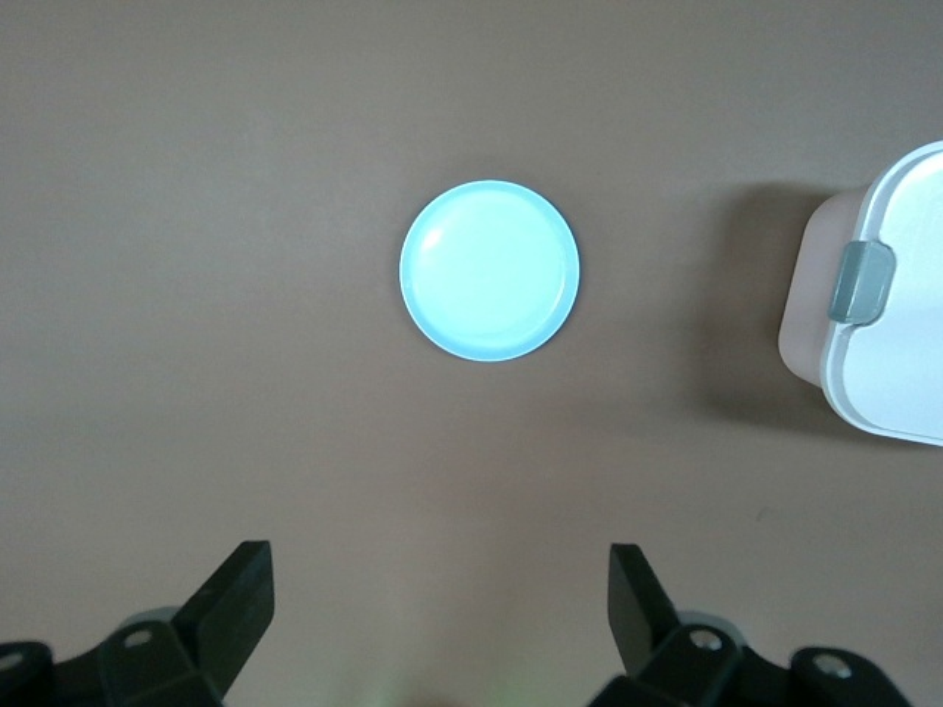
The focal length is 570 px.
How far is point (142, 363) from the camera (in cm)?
63.7
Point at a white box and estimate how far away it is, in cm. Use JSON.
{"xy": [898, 295], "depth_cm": 44.9}
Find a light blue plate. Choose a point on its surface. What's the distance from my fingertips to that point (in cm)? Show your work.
Where the fingertips would meet: pixel (440, 575), depth ≈ 16.4 cm
Light blue plate: pixel (491, 270), depth ≈ 60.0 cm
Forward = object depth − fingertip depth = 60.0 − 16.4 = 43.6 cm
Right of the fingertips ≈ 2.6 cm
Down from the fingertips ≈ -15.6 cm
Distance = √(forward² + right² + down²) = √(43.6² + 2.6² + (-15.6)²) = 46.4 cm
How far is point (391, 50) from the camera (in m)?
0.574
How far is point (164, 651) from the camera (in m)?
0.101
